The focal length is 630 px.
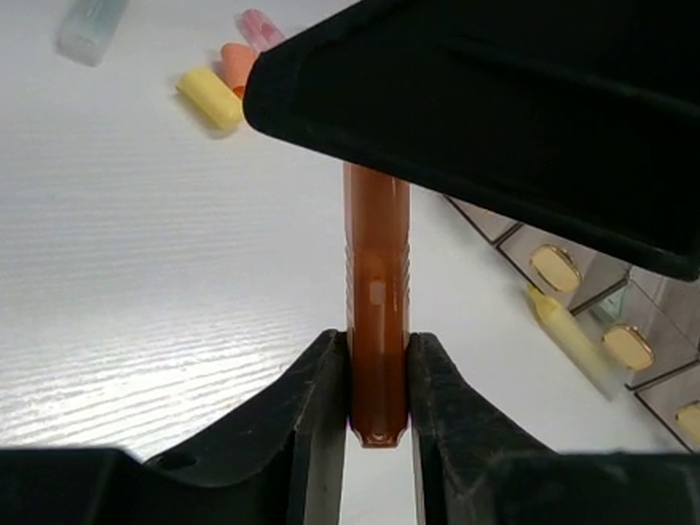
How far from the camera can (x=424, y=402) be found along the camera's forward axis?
97 millimetres

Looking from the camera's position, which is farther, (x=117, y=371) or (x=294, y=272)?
(x=294, y=272)

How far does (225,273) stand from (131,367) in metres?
0.074

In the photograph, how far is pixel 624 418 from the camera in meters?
0.442

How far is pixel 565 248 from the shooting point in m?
0.432

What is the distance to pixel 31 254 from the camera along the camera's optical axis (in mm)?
297

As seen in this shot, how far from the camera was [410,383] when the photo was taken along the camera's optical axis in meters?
0.105

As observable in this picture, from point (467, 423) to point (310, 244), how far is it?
0.301m

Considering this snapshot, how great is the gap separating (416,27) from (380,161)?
0.022 metres

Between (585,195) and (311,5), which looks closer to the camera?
(585,195)

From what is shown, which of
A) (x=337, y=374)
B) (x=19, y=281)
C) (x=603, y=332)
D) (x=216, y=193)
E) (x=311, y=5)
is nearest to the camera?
(x=337, y=374)

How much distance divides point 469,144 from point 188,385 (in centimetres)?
23.4

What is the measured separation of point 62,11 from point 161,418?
0.251 meters

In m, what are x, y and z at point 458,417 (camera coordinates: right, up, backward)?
(0.016, -0.022, -0.089)

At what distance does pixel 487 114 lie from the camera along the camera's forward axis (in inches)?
3.94

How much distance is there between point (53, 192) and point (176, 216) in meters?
0.060

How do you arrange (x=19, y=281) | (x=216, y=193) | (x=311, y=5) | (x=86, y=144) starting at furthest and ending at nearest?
1. (x=311, y=5)
2. (x=216, y=193)
3. (x=86, y=144)
4. (x=19, y=281)

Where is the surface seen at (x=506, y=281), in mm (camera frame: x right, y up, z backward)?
(117, -14, -457)

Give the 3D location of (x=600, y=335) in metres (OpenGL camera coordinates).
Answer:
(0.184, -0.054, -0.443)

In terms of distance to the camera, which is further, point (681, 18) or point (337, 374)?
point (337, 374)

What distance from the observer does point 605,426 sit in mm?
428

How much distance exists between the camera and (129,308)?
30.7 cm

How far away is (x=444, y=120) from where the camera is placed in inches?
3.99
